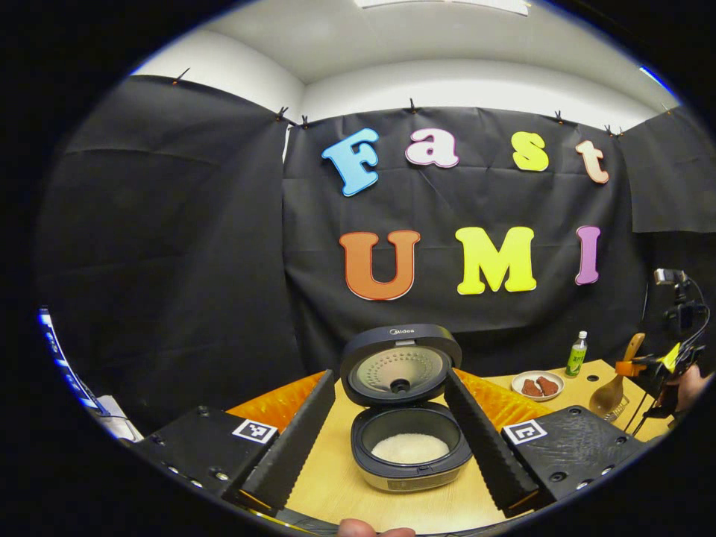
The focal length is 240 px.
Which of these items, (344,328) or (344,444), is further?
(344,328)

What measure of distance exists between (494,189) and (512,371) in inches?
33.87

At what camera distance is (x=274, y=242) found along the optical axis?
35.89 inches

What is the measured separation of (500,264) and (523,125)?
0.790 metres

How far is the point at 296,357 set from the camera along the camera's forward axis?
0.922 m

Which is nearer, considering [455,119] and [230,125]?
[230,125]

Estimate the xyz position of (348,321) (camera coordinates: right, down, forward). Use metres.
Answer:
(-0.040, 0.231, 0.907)

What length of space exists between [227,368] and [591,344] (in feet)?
4.694

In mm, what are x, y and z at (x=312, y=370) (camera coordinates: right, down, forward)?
(-214, 502, 950)

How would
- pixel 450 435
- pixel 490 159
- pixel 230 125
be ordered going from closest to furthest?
1. pixel 450 435
2. pixel 230 125
3. pixel 490 159

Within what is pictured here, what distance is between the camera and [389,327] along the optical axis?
1.130ft

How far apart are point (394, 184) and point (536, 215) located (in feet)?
1.995

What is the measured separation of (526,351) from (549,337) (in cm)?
12.0

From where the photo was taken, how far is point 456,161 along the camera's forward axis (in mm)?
815

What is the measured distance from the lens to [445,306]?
2.726 ft

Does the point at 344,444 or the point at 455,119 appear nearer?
the point at 344,444

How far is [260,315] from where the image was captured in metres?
0.823

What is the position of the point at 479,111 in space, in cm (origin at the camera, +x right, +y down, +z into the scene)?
(51.9, -84.5, 76.8)

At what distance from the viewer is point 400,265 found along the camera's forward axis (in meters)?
0.885

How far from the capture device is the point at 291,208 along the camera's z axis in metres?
0.965

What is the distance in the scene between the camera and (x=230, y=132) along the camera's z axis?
2.204 feet

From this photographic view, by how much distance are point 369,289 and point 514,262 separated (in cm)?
58.1

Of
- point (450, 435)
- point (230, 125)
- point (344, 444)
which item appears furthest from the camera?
point (230, 125)
